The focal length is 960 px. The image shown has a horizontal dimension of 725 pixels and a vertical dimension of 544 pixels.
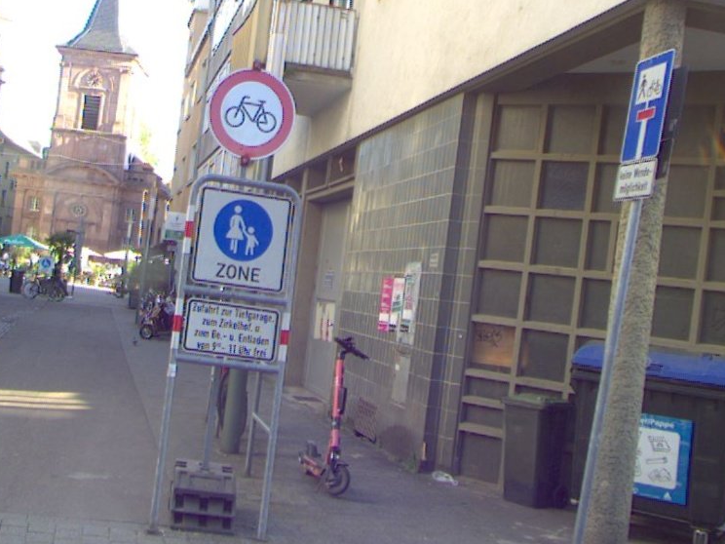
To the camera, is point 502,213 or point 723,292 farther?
point 502,213

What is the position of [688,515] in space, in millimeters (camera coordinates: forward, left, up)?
(7233, -2325, -1689)

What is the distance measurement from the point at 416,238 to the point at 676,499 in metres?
4.02

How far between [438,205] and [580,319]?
73.7 inches

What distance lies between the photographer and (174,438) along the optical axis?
9.65 metres

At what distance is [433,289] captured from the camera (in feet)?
31.9

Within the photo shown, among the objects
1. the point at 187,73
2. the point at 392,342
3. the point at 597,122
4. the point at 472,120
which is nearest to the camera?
the point at 597,122

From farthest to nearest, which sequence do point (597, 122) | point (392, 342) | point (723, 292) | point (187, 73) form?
point (187, 73)
point (392, 342)
point (597, 122)
point (723, 292)

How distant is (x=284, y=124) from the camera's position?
253 inches

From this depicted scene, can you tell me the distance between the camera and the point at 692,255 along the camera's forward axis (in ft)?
27.9

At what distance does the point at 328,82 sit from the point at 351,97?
15.6 inches

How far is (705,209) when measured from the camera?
27.9 feet

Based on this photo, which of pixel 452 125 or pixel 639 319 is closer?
pixel 639 319

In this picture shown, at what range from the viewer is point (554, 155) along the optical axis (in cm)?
919

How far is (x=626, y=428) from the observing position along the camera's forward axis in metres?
6.29

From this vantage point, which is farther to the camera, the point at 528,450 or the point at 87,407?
the point at 87,407

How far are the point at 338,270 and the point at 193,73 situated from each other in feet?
101

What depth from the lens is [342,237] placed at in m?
15.3

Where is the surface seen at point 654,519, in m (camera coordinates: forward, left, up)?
(7.48, -2.16, -1.78)

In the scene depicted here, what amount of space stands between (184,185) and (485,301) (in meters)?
33.2

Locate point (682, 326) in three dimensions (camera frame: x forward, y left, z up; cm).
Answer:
(850, -268, -44)

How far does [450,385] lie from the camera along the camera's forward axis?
9373 millimetres

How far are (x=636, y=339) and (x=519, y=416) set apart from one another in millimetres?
2402
